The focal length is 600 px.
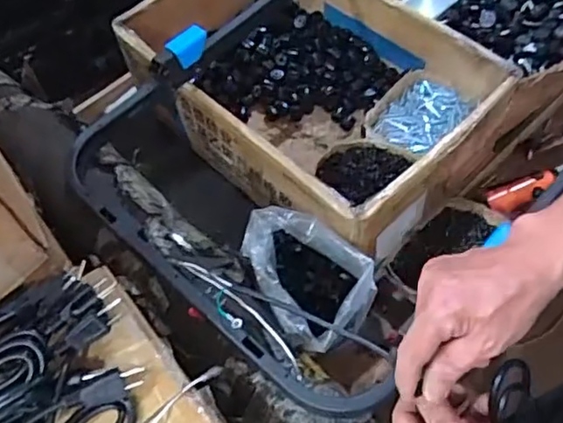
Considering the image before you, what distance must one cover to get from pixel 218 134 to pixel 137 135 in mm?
280

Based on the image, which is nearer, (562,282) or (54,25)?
(562,282)

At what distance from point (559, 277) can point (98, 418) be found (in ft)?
1.316

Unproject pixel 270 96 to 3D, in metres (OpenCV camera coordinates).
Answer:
(-0.019, -0.198, 1.038)

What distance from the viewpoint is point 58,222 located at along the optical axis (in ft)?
2.502

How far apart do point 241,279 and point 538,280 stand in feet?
1.181

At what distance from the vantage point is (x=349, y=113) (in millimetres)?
1024

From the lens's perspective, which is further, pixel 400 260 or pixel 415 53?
pixel 415 53

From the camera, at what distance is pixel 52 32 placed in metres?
1.832

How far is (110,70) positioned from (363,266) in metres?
1.446

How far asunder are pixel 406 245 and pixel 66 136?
0.495m

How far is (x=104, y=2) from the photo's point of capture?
169.0cm

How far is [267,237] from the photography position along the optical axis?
0.735 meters

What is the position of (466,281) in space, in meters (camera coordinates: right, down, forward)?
(0.141, 0.053, 0.458)

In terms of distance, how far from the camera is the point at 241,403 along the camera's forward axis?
619 mm

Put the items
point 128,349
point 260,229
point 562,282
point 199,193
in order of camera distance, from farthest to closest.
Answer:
point 199,193
point 260,229
point 128,349
point 562,282

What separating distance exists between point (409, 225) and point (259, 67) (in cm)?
40.0

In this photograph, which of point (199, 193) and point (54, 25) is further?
point (54, 25)

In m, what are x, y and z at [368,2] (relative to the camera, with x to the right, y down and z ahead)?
(0.141, -0.339, 0.976)

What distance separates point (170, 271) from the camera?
65.0cm

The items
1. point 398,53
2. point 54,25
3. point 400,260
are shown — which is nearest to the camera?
point 400,260

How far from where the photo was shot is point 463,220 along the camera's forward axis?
866 millimetres

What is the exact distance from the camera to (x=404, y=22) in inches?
37.28
